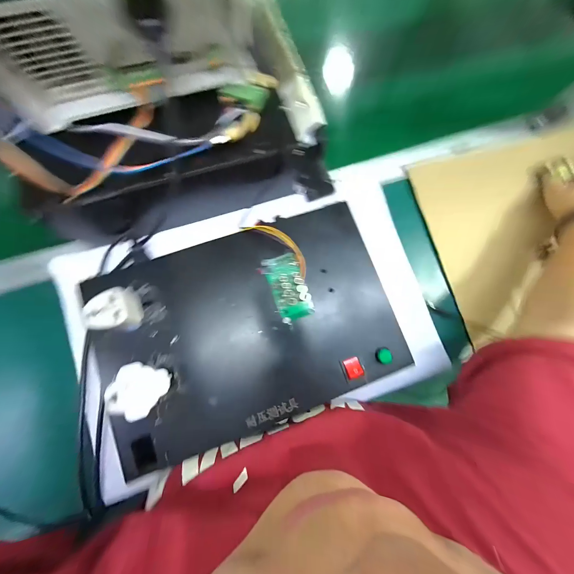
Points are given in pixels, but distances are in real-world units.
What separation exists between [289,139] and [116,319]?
0.27 metres

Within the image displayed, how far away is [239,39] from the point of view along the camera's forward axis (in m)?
0.23

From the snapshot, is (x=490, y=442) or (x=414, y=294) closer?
(x=490, y=442)

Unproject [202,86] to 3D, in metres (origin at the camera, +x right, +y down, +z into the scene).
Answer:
(-0.089, -0.212, 0.258)

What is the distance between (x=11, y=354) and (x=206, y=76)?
401 millimetres

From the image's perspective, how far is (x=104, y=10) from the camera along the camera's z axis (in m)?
0.19

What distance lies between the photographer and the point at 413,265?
408 mm

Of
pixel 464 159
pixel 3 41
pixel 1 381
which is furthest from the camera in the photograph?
pixel 464 159

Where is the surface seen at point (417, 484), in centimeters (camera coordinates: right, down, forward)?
(9.8, 14.7, 18.3)

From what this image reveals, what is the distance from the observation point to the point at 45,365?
1.111ft

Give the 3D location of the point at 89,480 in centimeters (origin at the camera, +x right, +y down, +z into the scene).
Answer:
(-23.7, 23.2, 29.5)

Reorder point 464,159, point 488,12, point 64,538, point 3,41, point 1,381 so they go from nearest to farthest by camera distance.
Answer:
point 3,41 < point 64,538 < point 1,381 < point 464,159 < point 488,12

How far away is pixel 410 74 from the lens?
89.8cm

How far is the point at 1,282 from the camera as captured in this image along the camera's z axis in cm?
34.6

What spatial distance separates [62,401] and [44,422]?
2.9cm

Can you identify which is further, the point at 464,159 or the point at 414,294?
the point at 464,159

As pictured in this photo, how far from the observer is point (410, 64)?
2.935 ft

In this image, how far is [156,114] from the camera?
25.6 cm

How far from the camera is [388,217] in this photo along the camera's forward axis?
0.38m

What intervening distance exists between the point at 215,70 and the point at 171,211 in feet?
0.56

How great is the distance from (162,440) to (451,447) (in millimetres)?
281

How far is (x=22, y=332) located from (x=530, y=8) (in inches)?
51.11
